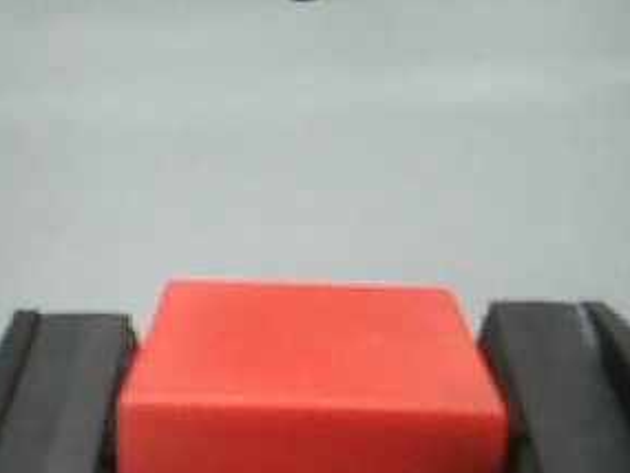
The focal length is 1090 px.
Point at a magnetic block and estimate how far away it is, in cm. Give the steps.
Position in the image: (312, 429)
Edge pixels: (118, 465), (502, 465)
Span in the image = 502 - 118 = 384 px
Actual span ≈ 3.4 cm
Depth = focal length * actual span / span in the image = 1090 * 3.4 / 384 = 9.7 cm
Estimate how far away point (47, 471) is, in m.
0.089
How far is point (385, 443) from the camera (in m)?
0.095
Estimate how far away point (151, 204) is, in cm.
144.8
